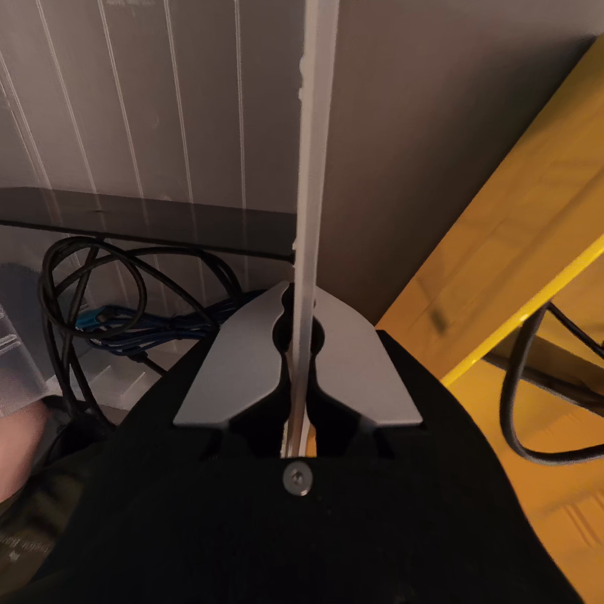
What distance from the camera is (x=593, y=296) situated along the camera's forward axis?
169 millimetres

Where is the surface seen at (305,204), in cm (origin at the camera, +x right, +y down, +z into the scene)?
(0.1, -2.4, 6.3)

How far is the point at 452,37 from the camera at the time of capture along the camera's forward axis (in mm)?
122

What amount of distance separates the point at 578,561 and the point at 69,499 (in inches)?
21.30

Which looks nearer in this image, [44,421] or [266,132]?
[266,132]

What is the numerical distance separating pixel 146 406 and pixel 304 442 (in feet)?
0.363

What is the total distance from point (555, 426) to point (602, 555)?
82 mm

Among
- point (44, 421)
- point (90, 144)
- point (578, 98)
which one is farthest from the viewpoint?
point (44, 421)

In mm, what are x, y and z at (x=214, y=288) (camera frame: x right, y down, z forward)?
(-64, -10, 186)

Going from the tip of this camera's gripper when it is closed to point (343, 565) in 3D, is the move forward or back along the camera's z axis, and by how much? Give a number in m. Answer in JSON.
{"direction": "back", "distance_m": 0.105}

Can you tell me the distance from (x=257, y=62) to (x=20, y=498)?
0.547m

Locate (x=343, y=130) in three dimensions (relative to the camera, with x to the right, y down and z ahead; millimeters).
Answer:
(24, -99, 146)

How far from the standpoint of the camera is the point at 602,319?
175mm

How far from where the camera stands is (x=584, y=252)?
0.222 ft

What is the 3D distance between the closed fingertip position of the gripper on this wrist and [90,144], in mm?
172

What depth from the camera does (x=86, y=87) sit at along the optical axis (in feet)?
0.503

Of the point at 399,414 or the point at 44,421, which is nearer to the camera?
the point at 399,414

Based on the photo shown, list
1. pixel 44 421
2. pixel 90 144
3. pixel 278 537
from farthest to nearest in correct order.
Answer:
pixel 44 421
pixel 90 144
pixel 278 537

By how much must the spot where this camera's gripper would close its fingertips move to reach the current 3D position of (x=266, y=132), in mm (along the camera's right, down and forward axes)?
(-20, -95, 7)

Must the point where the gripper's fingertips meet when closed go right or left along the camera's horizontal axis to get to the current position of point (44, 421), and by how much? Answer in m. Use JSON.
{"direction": "left", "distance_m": 0.308}

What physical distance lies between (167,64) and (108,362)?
0.219m

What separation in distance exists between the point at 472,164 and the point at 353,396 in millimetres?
154

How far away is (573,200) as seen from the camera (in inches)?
3.14

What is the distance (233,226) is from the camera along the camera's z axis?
0.428ft

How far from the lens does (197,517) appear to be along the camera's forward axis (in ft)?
0.148

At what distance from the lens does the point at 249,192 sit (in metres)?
0.170

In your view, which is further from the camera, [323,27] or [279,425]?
[279,425]
